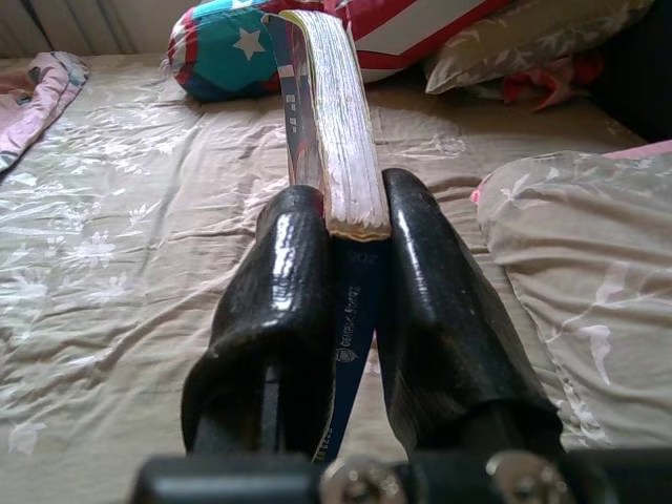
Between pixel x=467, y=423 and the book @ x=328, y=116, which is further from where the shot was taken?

The book @ x=328, y=116 is more distant.

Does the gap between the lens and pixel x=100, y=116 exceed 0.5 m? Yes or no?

yes

